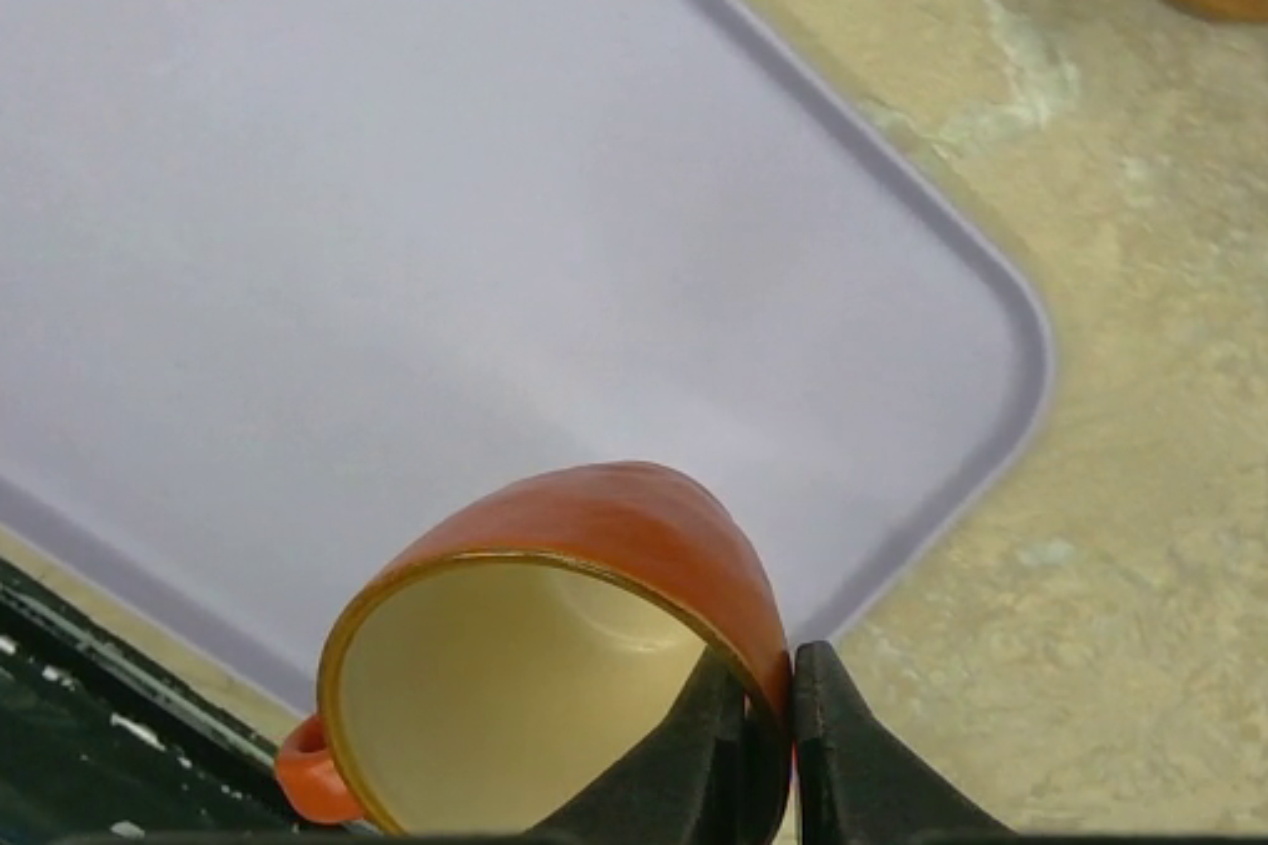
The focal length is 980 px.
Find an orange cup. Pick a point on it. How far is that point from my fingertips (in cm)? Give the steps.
Where the fingertips would meet: at (771, 658), depth ≈ 15.0 cm
Orange cup: at (516, 651), depth ≈ 16.3 cm
Forward = object depth − fingertip depth = 16.3 − 15.0 = 1.3 cm
Right of the fingertips ≈ -4.3 cm
Down from the fingertips ≈ 0.0 cm
Total distance = √(forward² + right² + down²) = √(1.3² + (-4.3)² + 0.0²) = 4.5 cm
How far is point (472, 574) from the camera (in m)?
0.150
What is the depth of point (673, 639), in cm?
17.8
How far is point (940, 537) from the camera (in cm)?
27.6
